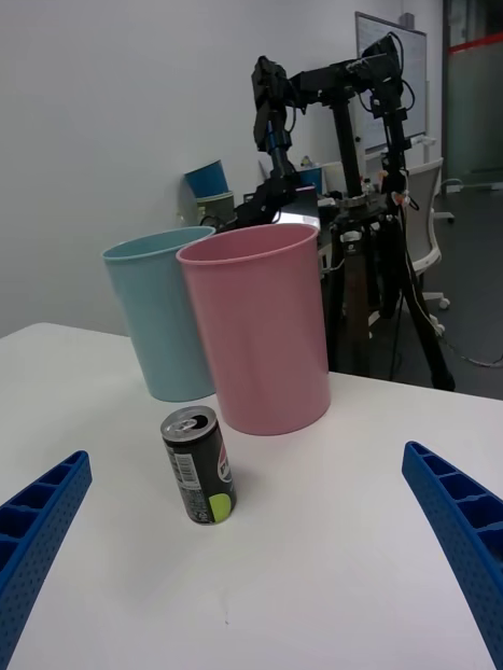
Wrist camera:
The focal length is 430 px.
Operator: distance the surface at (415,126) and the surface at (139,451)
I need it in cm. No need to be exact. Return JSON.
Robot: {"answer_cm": 473}
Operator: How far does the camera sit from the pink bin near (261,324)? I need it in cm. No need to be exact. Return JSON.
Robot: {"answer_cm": 45}
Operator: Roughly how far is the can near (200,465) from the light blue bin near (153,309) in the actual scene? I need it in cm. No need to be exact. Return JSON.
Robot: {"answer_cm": 25}
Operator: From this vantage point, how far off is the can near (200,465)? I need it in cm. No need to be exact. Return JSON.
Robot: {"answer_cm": 37}
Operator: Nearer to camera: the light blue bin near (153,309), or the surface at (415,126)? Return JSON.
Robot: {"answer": "light blue bin near (153,309)"}
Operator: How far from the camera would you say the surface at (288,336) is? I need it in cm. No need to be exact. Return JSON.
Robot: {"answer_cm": 46}
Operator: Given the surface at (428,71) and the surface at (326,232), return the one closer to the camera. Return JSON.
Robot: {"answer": "surface at (326,232)"}
